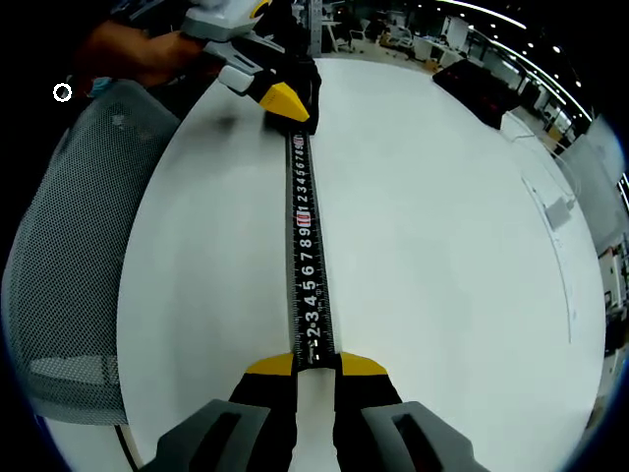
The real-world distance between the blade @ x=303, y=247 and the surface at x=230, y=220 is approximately 72 millimetres.
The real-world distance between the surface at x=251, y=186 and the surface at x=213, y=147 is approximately 92 millimetres.
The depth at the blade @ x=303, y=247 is 140 millimetres.
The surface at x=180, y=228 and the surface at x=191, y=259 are 36 millimetres apart.
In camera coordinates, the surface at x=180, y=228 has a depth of 162 millimetres.
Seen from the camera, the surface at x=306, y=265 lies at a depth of 133 millimetres.
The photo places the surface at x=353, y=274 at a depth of 147 millimetres.
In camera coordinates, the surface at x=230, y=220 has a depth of 164 millimetres.
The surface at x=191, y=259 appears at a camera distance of 151 millimetres.
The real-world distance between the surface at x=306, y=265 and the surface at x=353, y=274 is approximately 37 millimetres.
